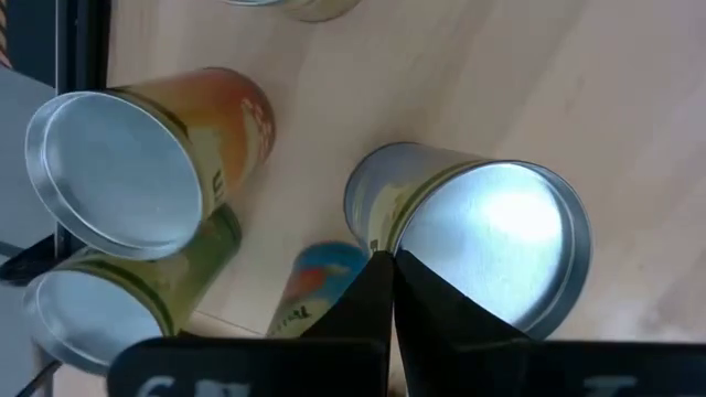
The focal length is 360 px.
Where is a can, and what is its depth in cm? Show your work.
Position in the image: (143, 149)
Opposite edges: (139, 84), (170, 254)
Size in the image = √((170 - 139)² + (254 - 84)²) = 173 px
Real size ≈ 7.0 cm
Depth = focal length × real size / size in the image = 360 × 7.0 / 173 = 14.6 cm
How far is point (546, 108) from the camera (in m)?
0.242
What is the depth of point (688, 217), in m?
0.264
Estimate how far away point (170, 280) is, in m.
0.177
